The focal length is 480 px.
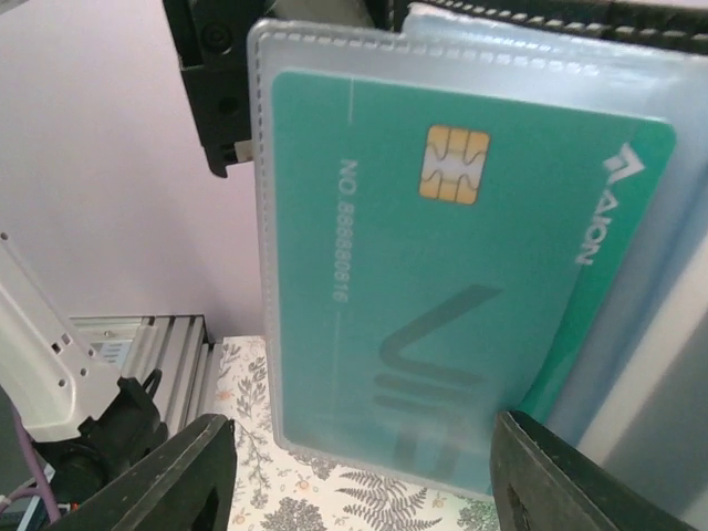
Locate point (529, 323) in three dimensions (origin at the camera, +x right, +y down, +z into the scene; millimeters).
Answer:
(33, 11, 88)

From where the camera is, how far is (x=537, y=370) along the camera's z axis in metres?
0.092

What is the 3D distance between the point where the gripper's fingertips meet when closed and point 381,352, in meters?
0.018

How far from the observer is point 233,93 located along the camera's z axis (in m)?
0.137

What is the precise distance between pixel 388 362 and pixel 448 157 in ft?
0.153

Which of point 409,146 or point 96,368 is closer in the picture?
point 409,146

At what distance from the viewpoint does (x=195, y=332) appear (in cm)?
70.6

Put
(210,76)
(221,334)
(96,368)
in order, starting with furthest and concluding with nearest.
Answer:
(221,334)
(96,368)
(210,76)

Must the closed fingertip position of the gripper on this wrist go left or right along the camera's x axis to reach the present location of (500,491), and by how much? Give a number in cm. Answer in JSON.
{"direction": "right", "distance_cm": 2.6}

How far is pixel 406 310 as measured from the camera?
94 mm

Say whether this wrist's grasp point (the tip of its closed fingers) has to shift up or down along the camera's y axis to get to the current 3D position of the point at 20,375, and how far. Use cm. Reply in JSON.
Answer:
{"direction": "down", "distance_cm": 4.5}

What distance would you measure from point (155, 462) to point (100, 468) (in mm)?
378

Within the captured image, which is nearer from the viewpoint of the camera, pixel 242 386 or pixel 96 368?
pixel 96 368

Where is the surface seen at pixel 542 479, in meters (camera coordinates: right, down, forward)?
(0.028, 0.032, 0.070)

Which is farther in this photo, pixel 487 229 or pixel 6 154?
pixel 6 154

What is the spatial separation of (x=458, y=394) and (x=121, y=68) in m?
0.578

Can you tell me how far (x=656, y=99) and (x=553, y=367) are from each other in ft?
0.165

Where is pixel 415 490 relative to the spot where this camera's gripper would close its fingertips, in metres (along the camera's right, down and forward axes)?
(0.063, 0.207, 0.411)

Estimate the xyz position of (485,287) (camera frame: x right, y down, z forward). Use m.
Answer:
(0.024, 0.004, 0.086)

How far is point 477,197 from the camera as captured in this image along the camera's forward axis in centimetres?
7.8

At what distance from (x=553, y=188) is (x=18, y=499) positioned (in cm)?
58.9

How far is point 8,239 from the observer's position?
337 mm

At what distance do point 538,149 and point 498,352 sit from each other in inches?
1.59

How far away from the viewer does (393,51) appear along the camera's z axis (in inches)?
2.82

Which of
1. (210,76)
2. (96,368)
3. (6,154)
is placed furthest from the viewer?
(6,154)

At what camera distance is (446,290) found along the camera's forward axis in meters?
0.089

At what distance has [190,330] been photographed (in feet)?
2.328
